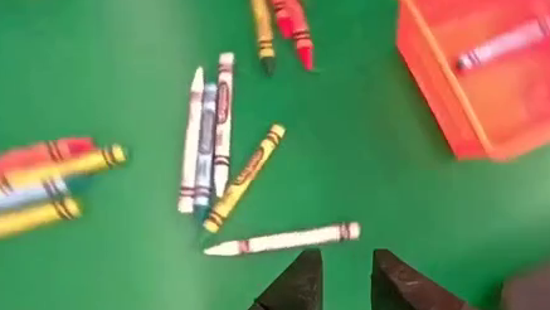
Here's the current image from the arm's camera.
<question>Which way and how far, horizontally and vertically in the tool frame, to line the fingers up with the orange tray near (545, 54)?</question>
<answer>right by 154 millimeters, up by 52 millimeters</answer>
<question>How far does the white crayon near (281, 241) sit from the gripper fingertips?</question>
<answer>145 millimeters</answer>
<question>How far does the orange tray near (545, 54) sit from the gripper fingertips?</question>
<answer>269 millimeters</answer>
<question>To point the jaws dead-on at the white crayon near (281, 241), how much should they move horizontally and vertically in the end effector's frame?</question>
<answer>left by 31 millimeters, down by 55 millimeters</answer>
